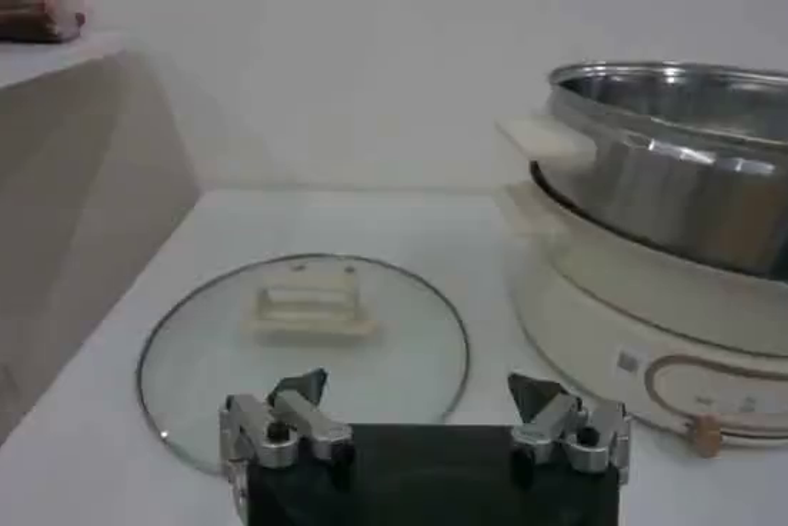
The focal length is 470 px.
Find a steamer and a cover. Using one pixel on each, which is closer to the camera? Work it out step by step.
Steamer: at (700, 165), depth ≈ 25.0 cm
Cover: at (304, 358), depth ≈ 41.4 cm
Compare the depths: 25.0 < 41.4
Answer: steamer
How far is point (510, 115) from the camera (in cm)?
65.4
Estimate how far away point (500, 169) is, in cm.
69.8
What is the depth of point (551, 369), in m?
0.411
